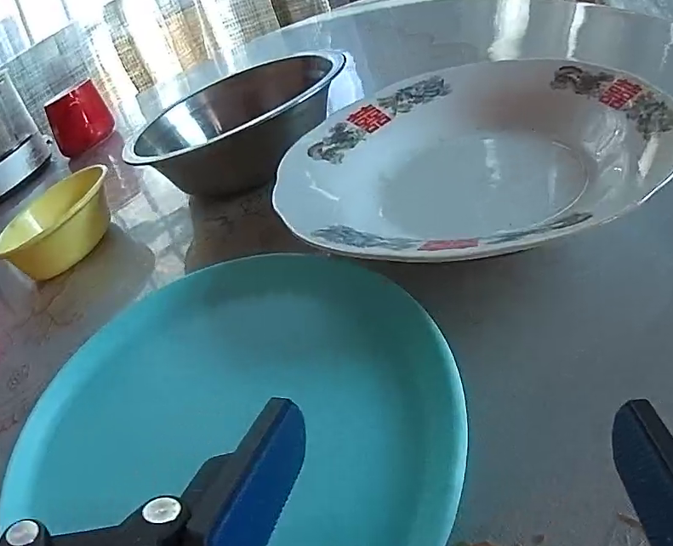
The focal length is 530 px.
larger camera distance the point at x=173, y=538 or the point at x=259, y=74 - the point at x=259, y=74
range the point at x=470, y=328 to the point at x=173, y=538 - 14.0 cm
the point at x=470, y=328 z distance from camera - 18.9 cm
